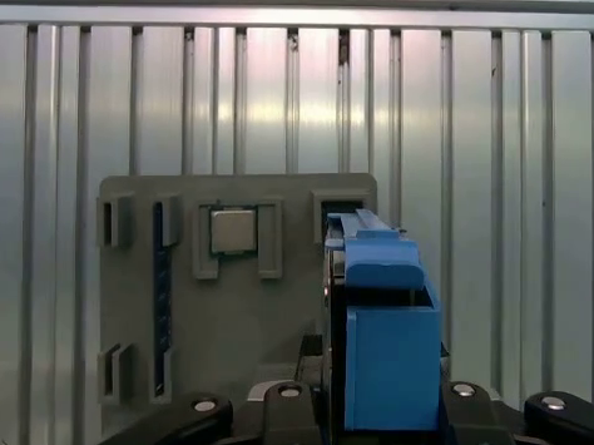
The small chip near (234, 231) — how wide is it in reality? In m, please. 0.032 m.
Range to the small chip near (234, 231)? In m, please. 0.363 m.
